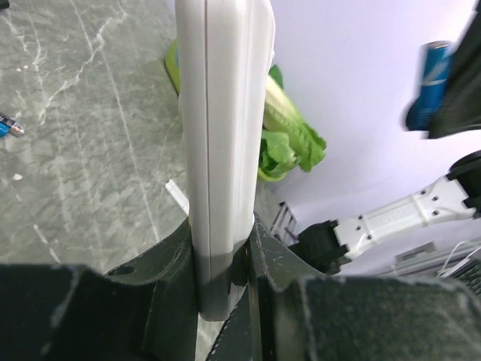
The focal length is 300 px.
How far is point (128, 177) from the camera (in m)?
0.352
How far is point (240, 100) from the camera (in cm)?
6.6
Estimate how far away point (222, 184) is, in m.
0.078
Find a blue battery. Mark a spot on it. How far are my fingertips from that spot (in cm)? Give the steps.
Where the fingertips would meet: at (227, 217), depth ≈ 14.9 cm
Blue battery: at (438, 58), depth ≈ 13.5 cm
Forward = object depth - fingertip depth = 13.5 - 14.9 = -1.4 cm
Right of the fingertips ≈ 9.8 cm
Down from the fingertips ≈ -7.5 cm
Distance = √(forward² + right² + down²) = √((-1.4)² + 9.8² + (-7.5)²) = 12.4 cm
